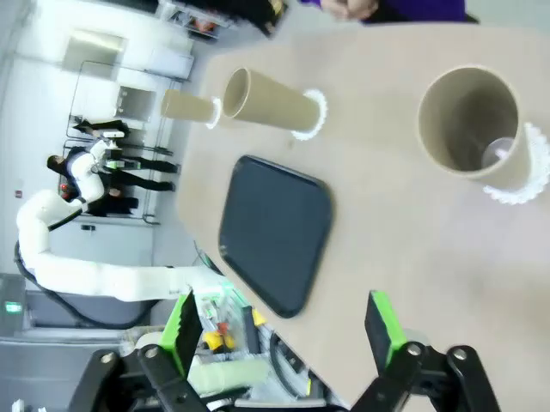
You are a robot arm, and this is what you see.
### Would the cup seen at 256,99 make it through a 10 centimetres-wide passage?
Yes

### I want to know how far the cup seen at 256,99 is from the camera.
In this image, the depth of the cup seen at 256,99 is roughly 43.8 centimetres.

